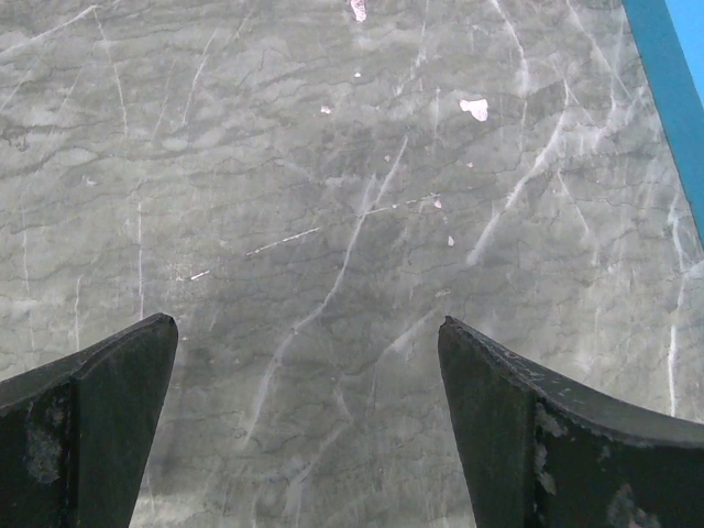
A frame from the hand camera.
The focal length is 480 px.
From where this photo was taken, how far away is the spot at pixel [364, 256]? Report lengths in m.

0.180

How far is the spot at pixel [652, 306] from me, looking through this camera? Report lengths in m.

0.183

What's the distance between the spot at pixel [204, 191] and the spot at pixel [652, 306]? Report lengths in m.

0.176

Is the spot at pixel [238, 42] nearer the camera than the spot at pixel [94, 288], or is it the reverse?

spot at pixel [94, 288]

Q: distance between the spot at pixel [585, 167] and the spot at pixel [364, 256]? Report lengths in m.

0.100

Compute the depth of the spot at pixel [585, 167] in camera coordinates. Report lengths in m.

0.199

